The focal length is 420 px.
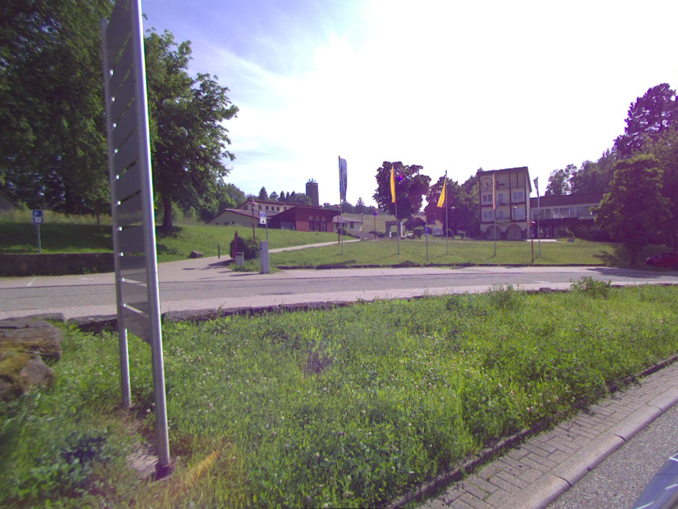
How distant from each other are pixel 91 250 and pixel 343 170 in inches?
679

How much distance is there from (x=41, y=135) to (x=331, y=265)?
16.3m

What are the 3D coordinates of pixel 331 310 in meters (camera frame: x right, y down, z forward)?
(-0.11, 0.84, 6.56)

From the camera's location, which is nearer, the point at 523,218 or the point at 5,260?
the point at 5,260

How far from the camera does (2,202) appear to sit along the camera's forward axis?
1927 inches

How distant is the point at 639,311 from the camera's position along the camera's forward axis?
819cm

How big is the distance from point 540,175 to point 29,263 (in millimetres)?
38412

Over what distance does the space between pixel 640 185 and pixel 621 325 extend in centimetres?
3521

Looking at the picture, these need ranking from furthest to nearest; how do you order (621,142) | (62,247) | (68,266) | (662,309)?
(621,142), (62,247), (68,266), (662,309)

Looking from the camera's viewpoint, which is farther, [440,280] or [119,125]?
[440,280]

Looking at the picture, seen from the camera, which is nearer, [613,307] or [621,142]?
[613,307]

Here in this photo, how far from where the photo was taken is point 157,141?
2.27m

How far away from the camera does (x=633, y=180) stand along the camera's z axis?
36.1 m

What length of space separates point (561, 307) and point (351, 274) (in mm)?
14958

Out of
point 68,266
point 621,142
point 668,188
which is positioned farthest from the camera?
point 621,142

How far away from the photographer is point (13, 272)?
18.1 metres

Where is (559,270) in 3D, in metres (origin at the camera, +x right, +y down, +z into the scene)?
(15.21, 1.04, 28.75)

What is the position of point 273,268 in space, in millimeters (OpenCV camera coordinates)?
(-3488, 699, 22377)

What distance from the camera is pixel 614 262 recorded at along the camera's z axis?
36.6 m

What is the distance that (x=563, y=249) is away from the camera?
1596 inches

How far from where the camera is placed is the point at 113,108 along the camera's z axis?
3.00 metres

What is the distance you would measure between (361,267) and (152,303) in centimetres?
1879

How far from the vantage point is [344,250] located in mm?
32411
